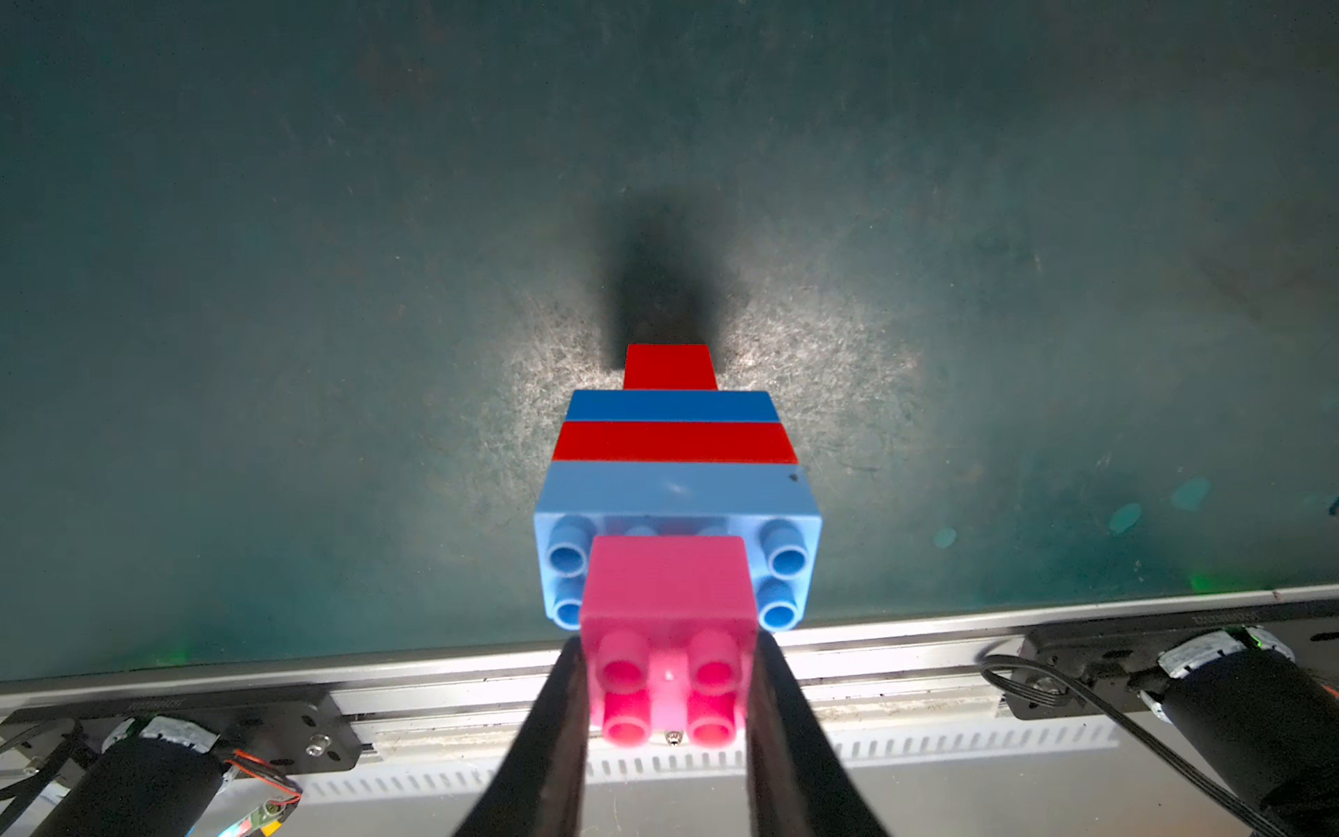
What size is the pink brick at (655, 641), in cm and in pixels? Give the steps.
Real size ≈ 3.1 cm
Edges: (581, 641), (755, 641)
Size in the image = 755 − 581 = 174 px
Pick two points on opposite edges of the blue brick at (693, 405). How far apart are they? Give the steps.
Real size ≈ 5.7 cm
Edges: (569, 405), (774, 406)
Size in the image = √((774 − 569)² + (406 − 405)²) = 205 px
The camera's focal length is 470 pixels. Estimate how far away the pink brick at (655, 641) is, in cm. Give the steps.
Depth = focal length × real size / size in the image = 470 × 3.1 / 174 = 8.4 cm
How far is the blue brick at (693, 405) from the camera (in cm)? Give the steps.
Depth = focal length × real size / size in the image = 470 × 5.7 / 205 = 13.1 cm
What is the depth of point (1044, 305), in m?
0.18
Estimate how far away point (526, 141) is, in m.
0.15
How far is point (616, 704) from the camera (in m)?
0.09
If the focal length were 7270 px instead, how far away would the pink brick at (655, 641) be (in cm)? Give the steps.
Depth = focal length × real size / size in the image = 7270 × 3.1 / 174 = 129.5 cm
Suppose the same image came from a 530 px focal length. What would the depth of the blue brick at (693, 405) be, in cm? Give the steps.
Depth = focal length × real size / size in the image = 530 × 5.7 / 205 = 14.7 cm
